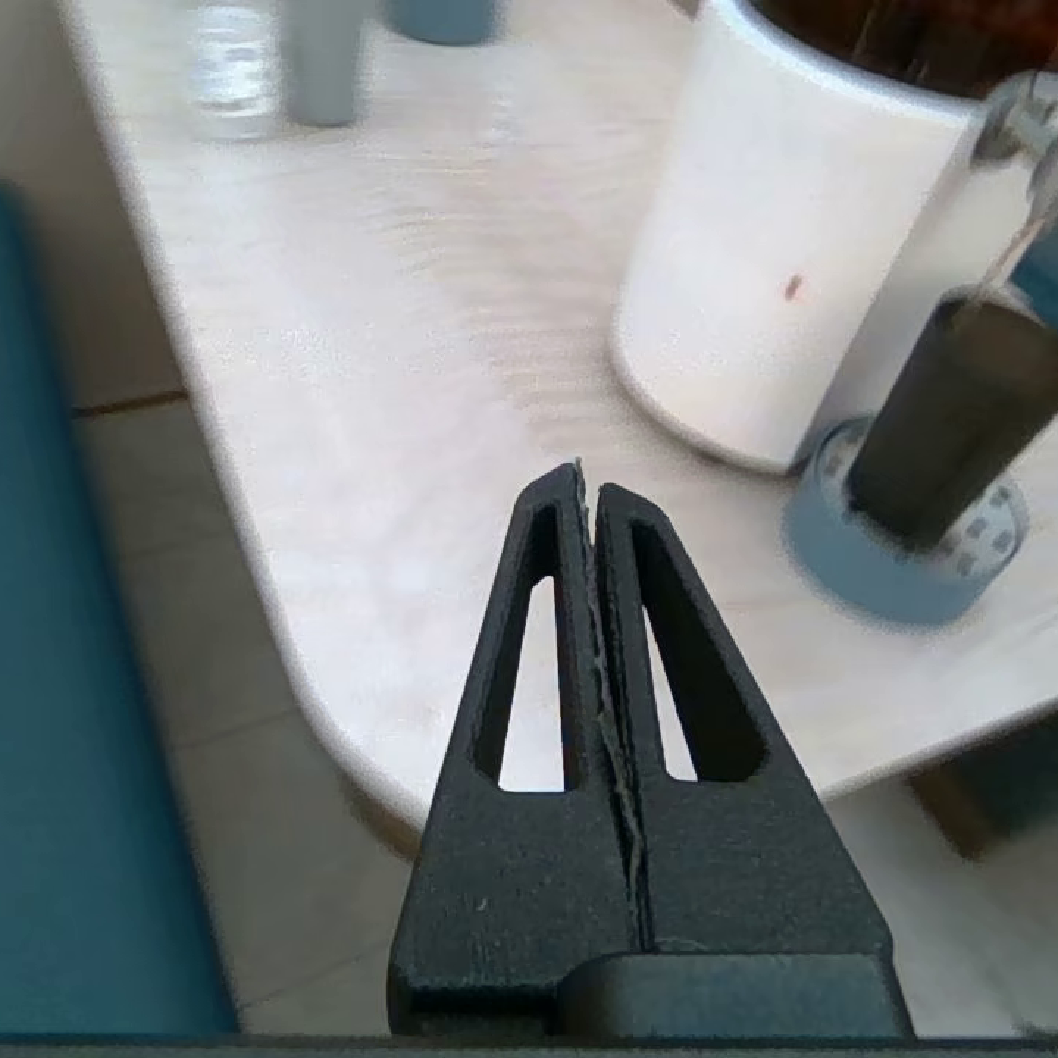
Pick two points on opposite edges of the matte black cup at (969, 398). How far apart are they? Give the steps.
True size ≈ 12.3 cm
Endpoints: (876, 523), (1031, 318)
Apparent size = sqrt((1031 - 876)^2 + (523 - 318)^2) = 257 px
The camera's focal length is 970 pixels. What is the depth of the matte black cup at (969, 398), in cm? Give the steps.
Depth = focal length * true size / apparent size = 970 * 12.3 / 257 = 46.4 cm
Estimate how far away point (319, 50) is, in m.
0.772
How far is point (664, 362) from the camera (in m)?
0.577
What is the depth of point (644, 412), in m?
0.625
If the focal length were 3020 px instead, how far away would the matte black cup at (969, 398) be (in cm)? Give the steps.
Depth = focal length * true size / apparent size = 3020 * 12.3 / 257 = 144.5 cm
